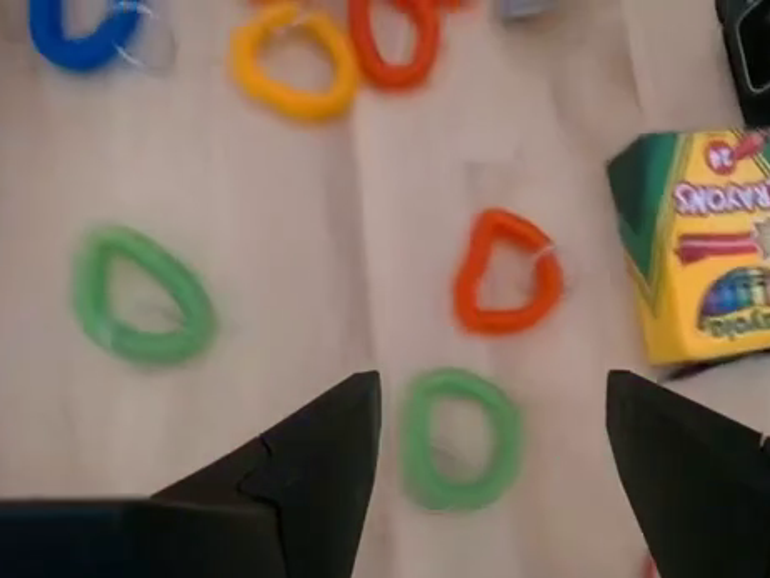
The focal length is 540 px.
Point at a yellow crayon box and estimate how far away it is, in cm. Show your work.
Position in the image: (715, 235)
Edge pixels: (696, 132), (743, 352)
Size in pixels = sqrt((743 - 696)**2 + (352 - 132)**2) = 225 px
Physical size ~ 9.4 cm
Depth = focal length * physical size / size in pixels = 540 * 9.4 / 225 = 22.6 cm
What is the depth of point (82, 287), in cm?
18.9
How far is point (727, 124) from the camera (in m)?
0.269
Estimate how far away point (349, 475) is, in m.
0.085
